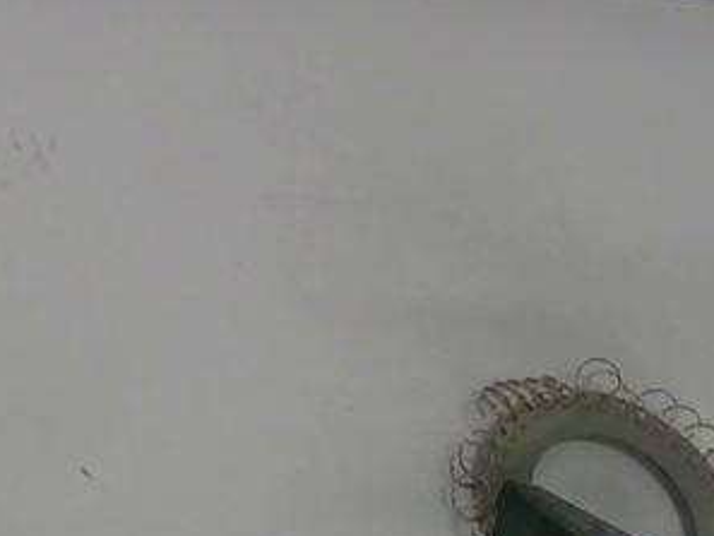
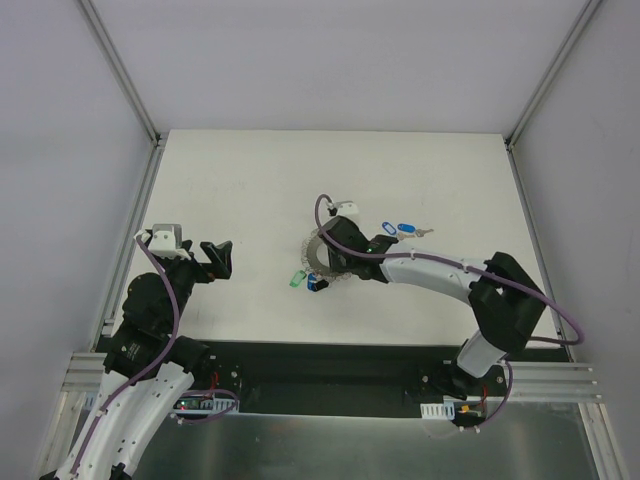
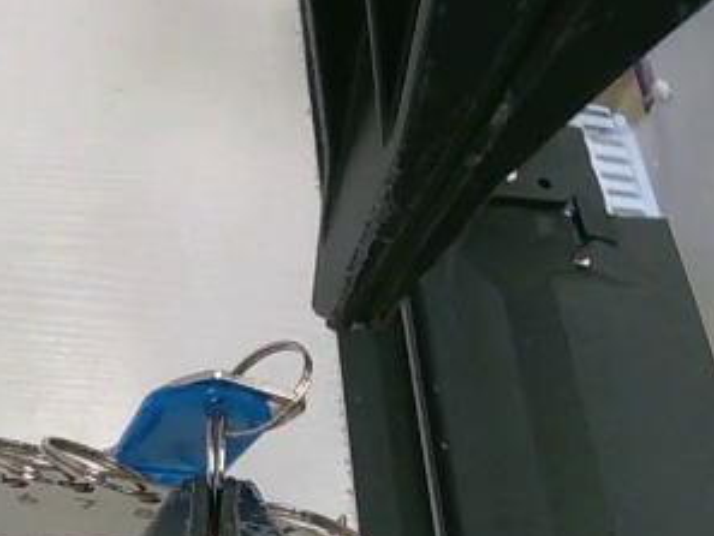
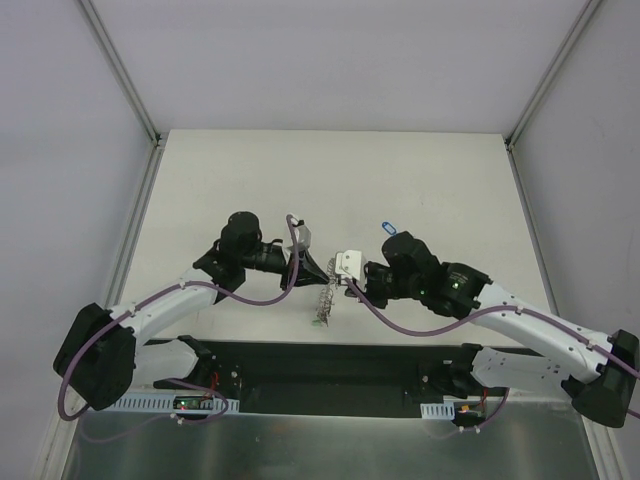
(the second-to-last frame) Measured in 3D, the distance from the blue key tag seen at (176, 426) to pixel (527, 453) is twenty-four centimetres.
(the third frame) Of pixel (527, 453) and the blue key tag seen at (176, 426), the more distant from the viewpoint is pixel (527, 453).
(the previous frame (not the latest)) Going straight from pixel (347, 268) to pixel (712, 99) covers forty-two centimetres.
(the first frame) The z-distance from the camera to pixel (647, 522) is forty-seven centimetres.
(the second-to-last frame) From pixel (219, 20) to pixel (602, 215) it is twenty centimetres.
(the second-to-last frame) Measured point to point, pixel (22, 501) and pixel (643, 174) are thirty-eight centimetres apart.
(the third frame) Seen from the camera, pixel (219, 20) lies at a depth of forty-six centimetres.
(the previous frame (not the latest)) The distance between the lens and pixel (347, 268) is sixteen centimetres.
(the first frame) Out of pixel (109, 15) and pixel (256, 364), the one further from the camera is pixel (109, 15).
